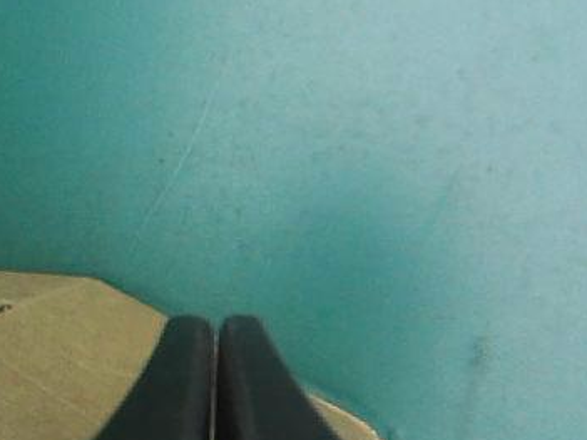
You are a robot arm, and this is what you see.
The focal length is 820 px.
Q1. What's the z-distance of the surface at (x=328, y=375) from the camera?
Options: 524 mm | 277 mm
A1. 277 mm

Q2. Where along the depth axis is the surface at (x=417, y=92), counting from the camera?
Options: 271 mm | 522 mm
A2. 271 mm

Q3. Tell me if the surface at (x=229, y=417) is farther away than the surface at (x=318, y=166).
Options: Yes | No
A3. No

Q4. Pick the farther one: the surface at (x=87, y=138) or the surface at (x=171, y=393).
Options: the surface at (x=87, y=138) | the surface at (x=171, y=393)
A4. the surface at (x=87, y=138)

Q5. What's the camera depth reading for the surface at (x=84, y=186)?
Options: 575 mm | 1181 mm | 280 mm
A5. 280 mm

